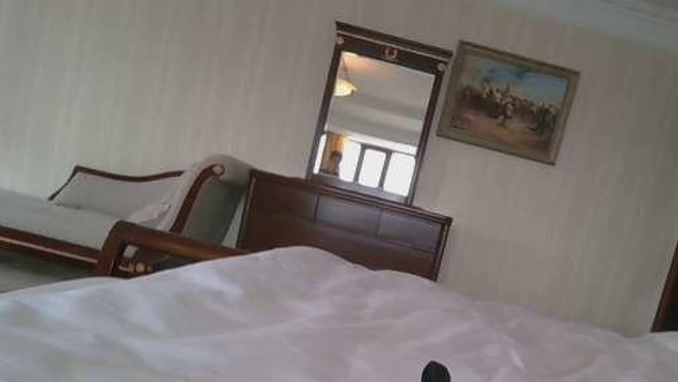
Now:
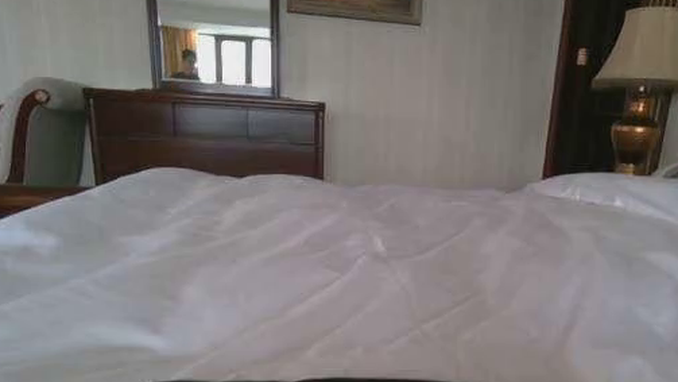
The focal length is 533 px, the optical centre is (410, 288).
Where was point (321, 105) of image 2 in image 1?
[448, 220]
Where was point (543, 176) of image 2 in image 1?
[655, 327]
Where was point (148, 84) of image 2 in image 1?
[302, 174]
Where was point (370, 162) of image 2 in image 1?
[480, 280]
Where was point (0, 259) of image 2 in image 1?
[203, 297]
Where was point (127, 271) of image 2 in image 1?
[303, 332]
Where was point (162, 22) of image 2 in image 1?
[327, 127]
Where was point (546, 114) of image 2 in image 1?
[665, 268]
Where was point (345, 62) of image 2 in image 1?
[478, 186]
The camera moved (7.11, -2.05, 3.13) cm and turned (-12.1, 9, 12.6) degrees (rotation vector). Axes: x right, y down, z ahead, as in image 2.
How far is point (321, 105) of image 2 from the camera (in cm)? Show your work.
Match in image 1: (448, 220)
Lens distortion: small
Corrected for the turn = (448, 220) rotated by (12.1, -9, -12.6) degrees = (335, 103)
Shift in x = 335 - 321 = 14 px
Pixels from centre = 335 - 410 = -75 px
Depth = (focal length * move right - pixels from centre * move ahead) / shift = (533 * 7.11 - (-75) * 3.13) / 14 = (3789.63 - (-234.75)) / 14 = 4024.38 / 14 = 287.5 cm
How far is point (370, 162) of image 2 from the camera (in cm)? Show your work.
Match in image 1: (480, 280)
Lens distortion: small
Corrected for the turn = (480, 280) rotated by (12.1, -9, -12.6) degrees = (381, 160)
Shift in x = 381 - 370 = 11 px
Pixels from centre = 381 - 410 = -29 px
Depth = (focal length * move right - pixels from centre * move ahead) / shift = (533 * 7.11 - (-29) * 3.13) / 11 = (3789.63 - (-90.77)) / 11 = 3880.4 / 11 = 352.8 cm
